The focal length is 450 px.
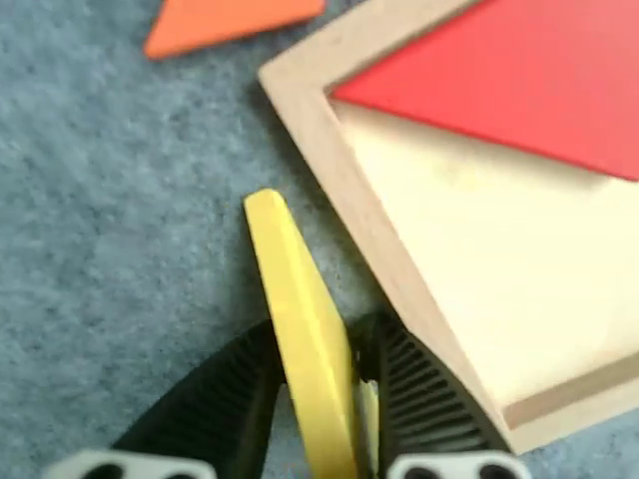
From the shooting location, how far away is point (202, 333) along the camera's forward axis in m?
0.112

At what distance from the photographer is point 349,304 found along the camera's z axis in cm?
10.7

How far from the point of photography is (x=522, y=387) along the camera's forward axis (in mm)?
115

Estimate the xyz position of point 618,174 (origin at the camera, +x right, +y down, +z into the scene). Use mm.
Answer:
(54, -12, 84)

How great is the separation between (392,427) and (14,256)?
0.091m

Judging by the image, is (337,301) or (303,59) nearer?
(303,59)

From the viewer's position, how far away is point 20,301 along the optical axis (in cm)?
10.8

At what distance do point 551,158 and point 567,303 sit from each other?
39mm

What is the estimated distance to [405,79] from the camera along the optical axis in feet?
0.251

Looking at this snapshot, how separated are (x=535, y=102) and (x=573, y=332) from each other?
5.9cm

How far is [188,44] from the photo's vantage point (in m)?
0.076

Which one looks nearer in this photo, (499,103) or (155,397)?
(499,103)

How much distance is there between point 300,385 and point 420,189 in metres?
0.045

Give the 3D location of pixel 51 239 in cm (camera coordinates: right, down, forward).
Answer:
(-6.2, 0.0, 10.1)

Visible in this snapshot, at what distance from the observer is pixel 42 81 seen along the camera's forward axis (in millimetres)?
87

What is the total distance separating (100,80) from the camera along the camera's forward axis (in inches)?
3.42

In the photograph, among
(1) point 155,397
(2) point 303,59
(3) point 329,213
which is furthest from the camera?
(1) point 155,397

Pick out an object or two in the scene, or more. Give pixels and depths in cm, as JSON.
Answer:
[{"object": "tray", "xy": [344, 200], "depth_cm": 8.8}]
